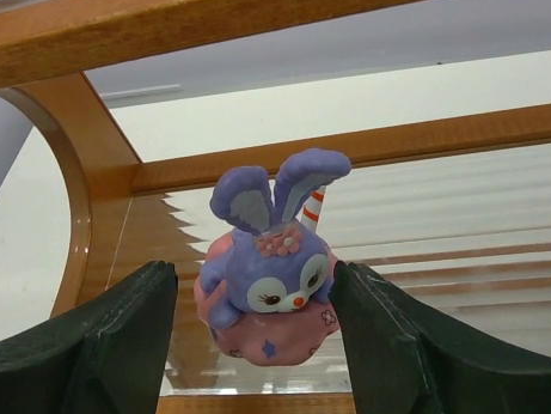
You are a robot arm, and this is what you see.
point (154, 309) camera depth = 122 millimeters.
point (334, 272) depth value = 152 millimeters.
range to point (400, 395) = 86 millimeters.
